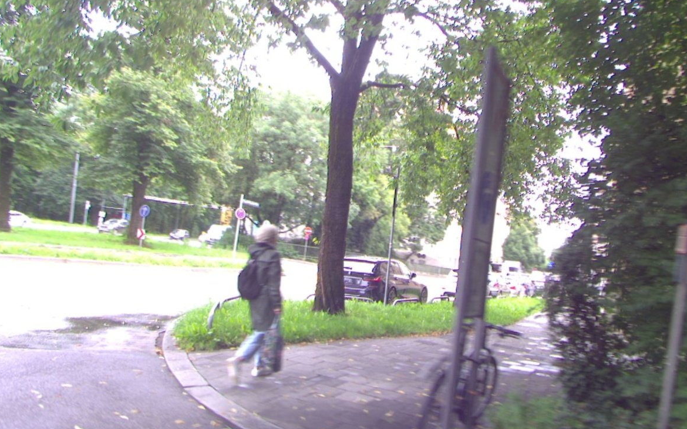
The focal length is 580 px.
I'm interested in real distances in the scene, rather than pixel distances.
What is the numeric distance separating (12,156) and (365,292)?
78.4 ft

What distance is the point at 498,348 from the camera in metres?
4.98

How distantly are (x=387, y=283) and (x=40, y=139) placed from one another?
24760mm

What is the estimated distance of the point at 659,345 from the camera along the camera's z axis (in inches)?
185

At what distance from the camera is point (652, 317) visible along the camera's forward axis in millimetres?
5460

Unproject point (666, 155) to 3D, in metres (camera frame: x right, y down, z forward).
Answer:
(3.67, -0.64, 6.46)

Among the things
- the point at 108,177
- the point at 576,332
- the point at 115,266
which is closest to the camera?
the point at 576,332

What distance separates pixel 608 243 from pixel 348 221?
5.81 metres

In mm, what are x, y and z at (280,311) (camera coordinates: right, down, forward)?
(-657, 975, 6024)

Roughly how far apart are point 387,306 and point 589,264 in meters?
8.87

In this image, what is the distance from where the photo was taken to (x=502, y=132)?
4651mm

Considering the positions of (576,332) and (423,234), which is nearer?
(576,332)

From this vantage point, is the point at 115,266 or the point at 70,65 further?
the point at 115,266

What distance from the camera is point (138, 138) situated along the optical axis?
33.0 m

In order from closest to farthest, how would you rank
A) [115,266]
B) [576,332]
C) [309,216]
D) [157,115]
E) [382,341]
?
[576,332] < [382,341] < [115,266] < [157,115] < [309,216]

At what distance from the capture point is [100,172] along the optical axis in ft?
111

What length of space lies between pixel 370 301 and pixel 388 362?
19.6 ft

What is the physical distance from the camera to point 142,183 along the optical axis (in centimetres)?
3456

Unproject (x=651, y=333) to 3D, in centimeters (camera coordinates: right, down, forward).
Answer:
(264, 98, 479)

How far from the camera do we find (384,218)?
55411 mm

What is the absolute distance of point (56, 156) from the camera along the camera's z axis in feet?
108

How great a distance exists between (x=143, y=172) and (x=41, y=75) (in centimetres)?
2623
